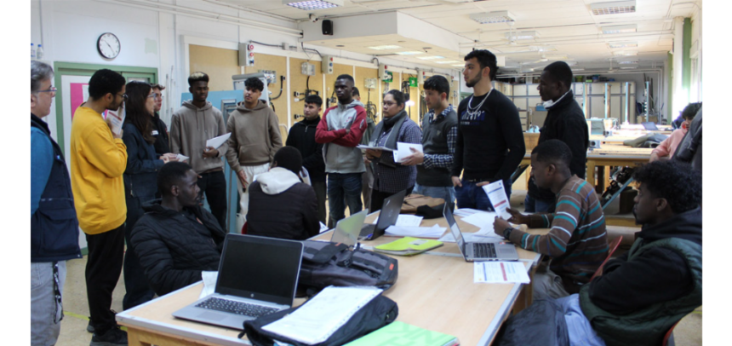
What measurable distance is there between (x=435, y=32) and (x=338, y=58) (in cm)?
189

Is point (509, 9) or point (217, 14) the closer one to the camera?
point (217, 14)

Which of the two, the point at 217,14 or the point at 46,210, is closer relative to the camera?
the point at 46,210

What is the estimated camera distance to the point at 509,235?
2520 millimetres

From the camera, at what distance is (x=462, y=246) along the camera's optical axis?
2.38 meters

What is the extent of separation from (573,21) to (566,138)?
7141 millimetres

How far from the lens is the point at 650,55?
1541 centimetres

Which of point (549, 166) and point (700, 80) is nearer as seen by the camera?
point (549, 166)

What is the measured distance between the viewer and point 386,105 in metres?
4.02

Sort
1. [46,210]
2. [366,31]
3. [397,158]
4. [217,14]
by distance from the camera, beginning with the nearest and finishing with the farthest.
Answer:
[46,210] < [397,158] < [217,14] < [366,31]

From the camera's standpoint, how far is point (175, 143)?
439 cm

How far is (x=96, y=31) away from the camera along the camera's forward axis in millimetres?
5156

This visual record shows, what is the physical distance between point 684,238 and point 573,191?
0.74 metres

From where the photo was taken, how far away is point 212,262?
2.31m

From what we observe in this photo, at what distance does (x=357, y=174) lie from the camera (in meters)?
4.27

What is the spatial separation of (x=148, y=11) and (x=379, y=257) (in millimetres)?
4926

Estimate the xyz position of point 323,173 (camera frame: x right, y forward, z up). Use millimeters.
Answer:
(-400, 4715, -4)

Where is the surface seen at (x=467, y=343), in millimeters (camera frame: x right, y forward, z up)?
(300, 1496, -504)

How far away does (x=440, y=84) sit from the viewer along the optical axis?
12.4 feet

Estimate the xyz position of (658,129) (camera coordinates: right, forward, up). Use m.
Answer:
(5.90, 10.23, 0.87)

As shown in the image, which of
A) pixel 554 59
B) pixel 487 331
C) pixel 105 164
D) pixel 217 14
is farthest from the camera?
pixel 554 59

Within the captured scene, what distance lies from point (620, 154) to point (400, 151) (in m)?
2.94

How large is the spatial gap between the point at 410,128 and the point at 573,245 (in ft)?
5.89
